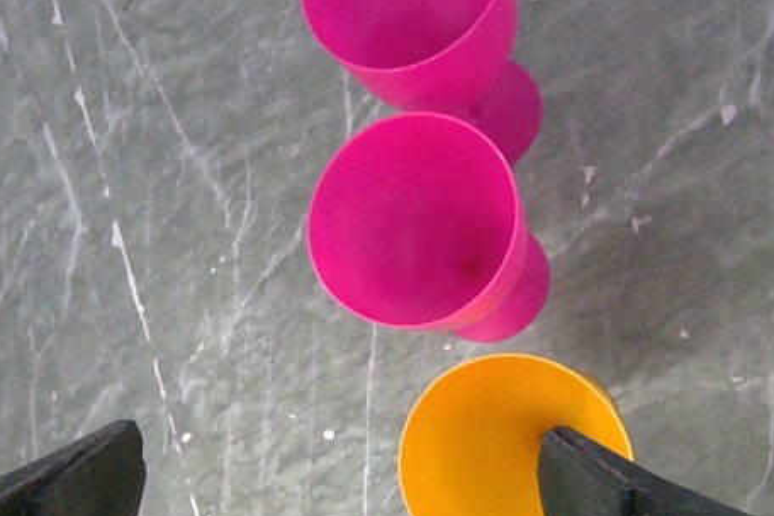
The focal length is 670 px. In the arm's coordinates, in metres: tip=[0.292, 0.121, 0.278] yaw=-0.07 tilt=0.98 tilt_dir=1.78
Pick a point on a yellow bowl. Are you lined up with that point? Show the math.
Yellow bowl: at (476, 426)
Going straight down, the gripper lands at: (483, 412)
Error right in the picture: about -0.004 m
Error up in the picture: about -0.006 m
Picture right, in the arm's axes = (cos(yaw), sin(yaw)) = (cos(-0.07), sin(-0.07)) = (0.998, -0.070)
Picture up, in the arm's axes = (-sin(yaw), cos(yaw)) = (0.070, 0.998)
Move = error right * picture right + error up * picture up = -0.004 * (0.998, -0.070) + (-0.006) * (0.070, 0.998) = (-0.004, -0.006) m
New position = tip + move = (0.292, 0.121) + (-0.004, -0.006) = (0.288, 0.115) m
Distance to move = sqrt((-0.004)^2 + (-0.006)^2) = 0.007 m
Lined up (within 0.02 m)? 0.007 < 0.02, so yes
